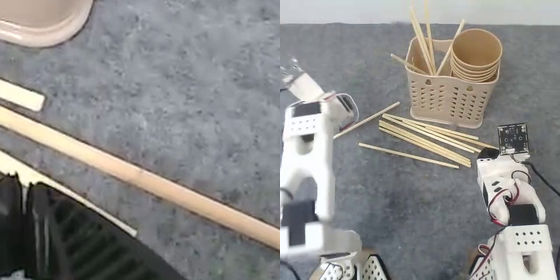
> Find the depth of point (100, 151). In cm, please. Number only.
19.4
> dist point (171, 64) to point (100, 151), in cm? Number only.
4.1
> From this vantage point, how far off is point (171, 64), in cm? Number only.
21.2
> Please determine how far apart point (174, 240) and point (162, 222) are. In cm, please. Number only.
0.6
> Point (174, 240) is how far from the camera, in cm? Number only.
19.2
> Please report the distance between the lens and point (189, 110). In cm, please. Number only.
20.7
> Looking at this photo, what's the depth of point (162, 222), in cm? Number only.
19.3
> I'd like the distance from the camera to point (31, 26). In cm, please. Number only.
20.3
